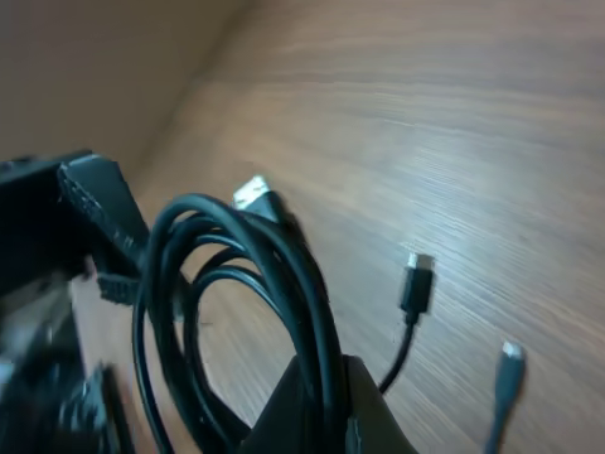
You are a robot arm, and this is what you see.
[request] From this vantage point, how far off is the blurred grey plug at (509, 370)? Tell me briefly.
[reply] Estimated at 23.6 centimetres.
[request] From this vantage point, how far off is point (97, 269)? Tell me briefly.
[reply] Estimated at 19.5 centimetres.
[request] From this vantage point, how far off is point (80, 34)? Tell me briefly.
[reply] Estimated at 77.8 centimetres.
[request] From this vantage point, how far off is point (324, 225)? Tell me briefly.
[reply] Estimated at 40.7 centimetres.
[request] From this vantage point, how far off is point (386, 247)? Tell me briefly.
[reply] Estimated at 34.1 centimetres.
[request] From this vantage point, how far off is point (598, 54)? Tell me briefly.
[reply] Estimated at 27.8 centimetres.
